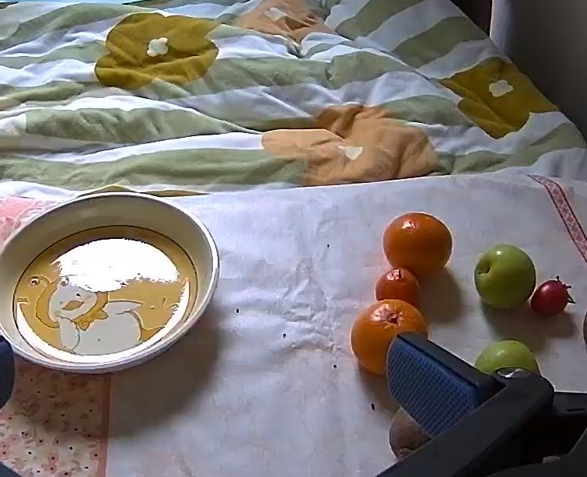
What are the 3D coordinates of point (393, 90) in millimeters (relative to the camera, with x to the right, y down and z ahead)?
(187, -266, 1029)

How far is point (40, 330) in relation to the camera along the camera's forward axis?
0.437 metres

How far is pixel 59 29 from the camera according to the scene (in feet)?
3.862

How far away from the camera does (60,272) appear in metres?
0.484

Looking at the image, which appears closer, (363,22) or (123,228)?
(123,228)

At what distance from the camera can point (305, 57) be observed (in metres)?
1.136

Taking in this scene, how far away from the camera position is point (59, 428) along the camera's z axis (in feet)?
1.255

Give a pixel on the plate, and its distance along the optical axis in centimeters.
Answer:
(194, 244), 49.7 centimeters

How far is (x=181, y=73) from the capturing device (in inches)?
41.34

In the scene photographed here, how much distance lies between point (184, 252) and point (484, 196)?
1.046 feet

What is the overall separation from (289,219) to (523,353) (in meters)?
0.258

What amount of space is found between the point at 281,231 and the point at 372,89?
0.583 metres

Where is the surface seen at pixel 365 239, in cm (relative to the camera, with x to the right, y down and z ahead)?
(6.8, 0.1, 54.3)

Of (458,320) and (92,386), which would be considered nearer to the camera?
(92,386)

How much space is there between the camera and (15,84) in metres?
1.043

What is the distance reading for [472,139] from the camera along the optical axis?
0.967 meters

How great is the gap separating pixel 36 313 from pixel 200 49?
758 mm

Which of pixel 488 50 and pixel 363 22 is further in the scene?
pixel 363 22
